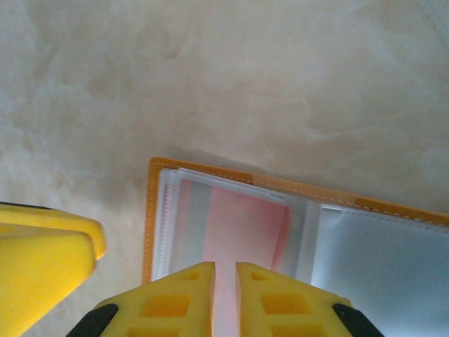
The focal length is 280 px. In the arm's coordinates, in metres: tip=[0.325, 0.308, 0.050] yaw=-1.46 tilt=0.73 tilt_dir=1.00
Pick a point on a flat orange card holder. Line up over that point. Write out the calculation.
Flat orange card holder: pixel (149, 217)
Spot straight below the gripper: (261, 255)
Gap right in the picture ≈ -0.078 m
Gap up in the picture ≈ 0.008 m
Picture right, in the arm's axes = (cos(yaw), sin(yaw)) = (cos(-1.46), sin(-1.46)) = (0.111, -0.994)
Picture up, in the arm's axes = (-sin(yaw), cos(yaw)) = (0.994, 0.111)
Move = gap right × picture right + gap up × picture up = -0.078 × (0.111, -0.994) + 0.008 × (0.994, 0.111) = (-0.001, 0.078) m
Target = tip + move = (0.325, 0.308) + (-0.001, 0.078) = (0.324, 0.386) m
Length of the move = √((-0.001)² + 0.078²) = 0.078 m
Lined up before the move (within 0.02 m)? 0.078 ≥ 0.02, so no
